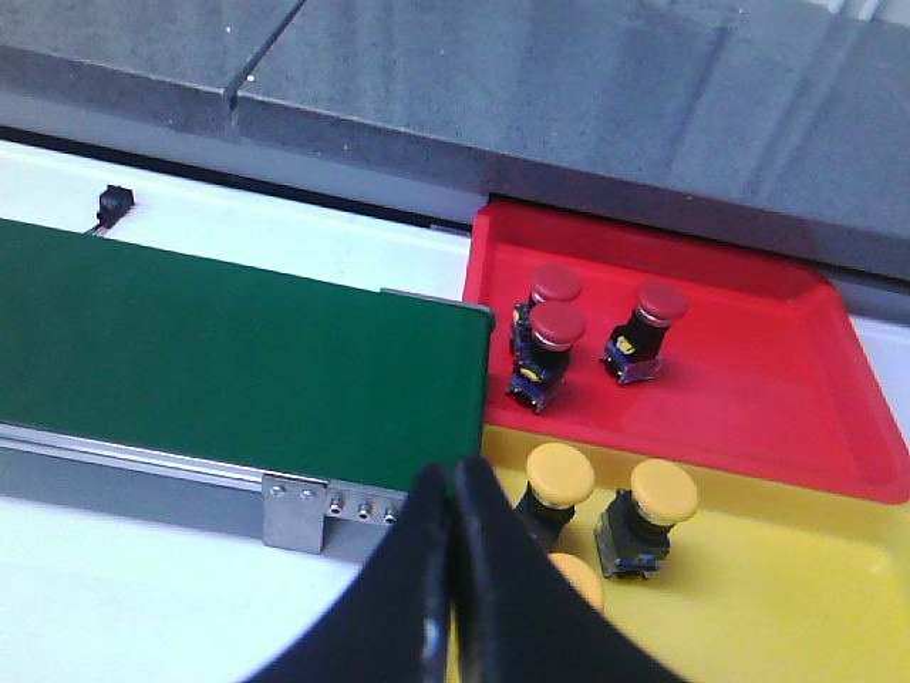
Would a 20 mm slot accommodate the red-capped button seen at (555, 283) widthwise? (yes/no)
no
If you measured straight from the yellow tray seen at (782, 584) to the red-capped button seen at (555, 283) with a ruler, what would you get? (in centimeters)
I'd say 23.7 cm.
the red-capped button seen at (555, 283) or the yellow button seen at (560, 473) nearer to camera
The yellow button is nearer the lens.
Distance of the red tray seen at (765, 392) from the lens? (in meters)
The red tray seen at (765, 392) sits about 0.558 m away.
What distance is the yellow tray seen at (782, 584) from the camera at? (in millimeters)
Its depth is about 437 mm.
